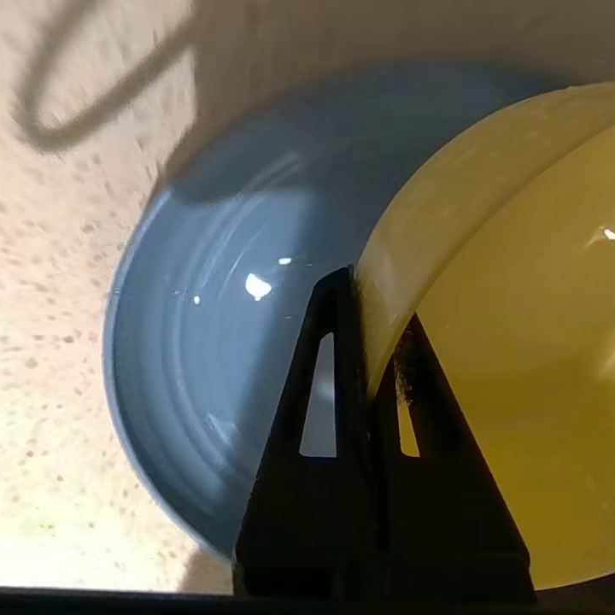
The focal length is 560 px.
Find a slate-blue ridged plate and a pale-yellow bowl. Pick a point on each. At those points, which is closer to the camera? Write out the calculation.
Slate-blue ridged plate: at (212, 307), depth ~ 19.7 cm
Pale-yellow bowl: at (606, 342), depth ~ 16.3 cm
Depths: 16.3 < 19.7
Closer: pale-yellow bowl
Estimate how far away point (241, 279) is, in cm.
19.3
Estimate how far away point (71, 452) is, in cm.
22.9
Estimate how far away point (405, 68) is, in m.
0.158
